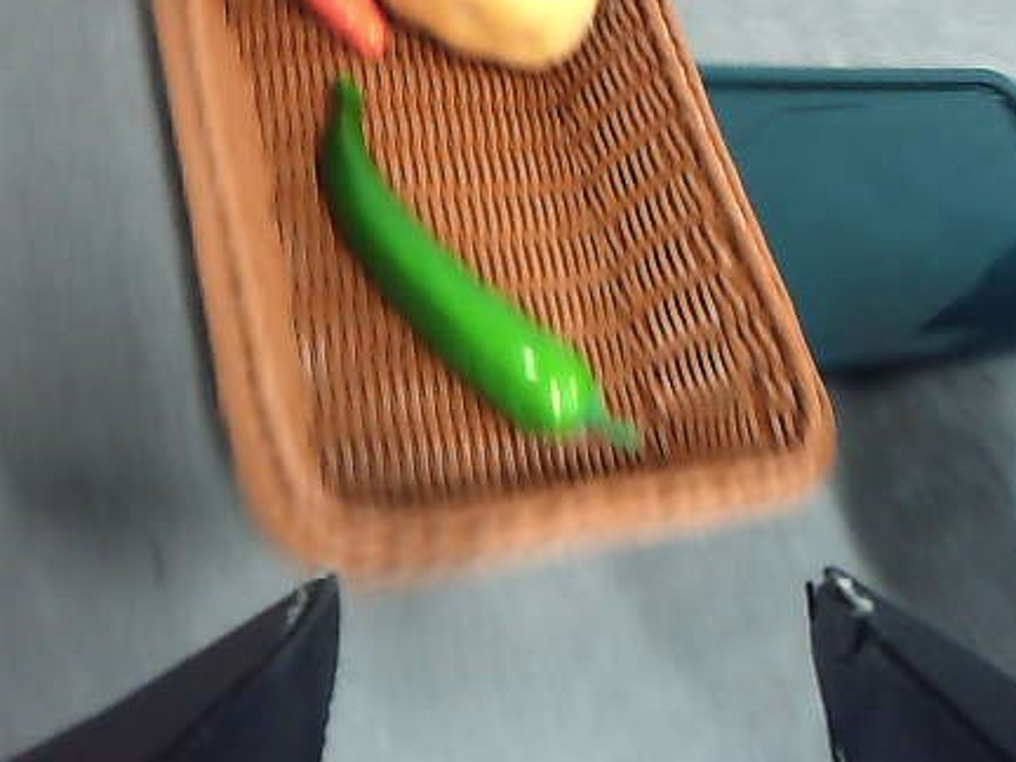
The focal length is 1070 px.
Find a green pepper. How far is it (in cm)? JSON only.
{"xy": [457, 297], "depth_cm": 35.8}
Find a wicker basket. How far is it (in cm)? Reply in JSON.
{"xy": [210, 250], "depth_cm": 31.1}
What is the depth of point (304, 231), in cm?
38.3
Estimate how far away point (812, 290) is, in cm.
47.2
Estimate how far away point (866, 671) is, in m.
0.112
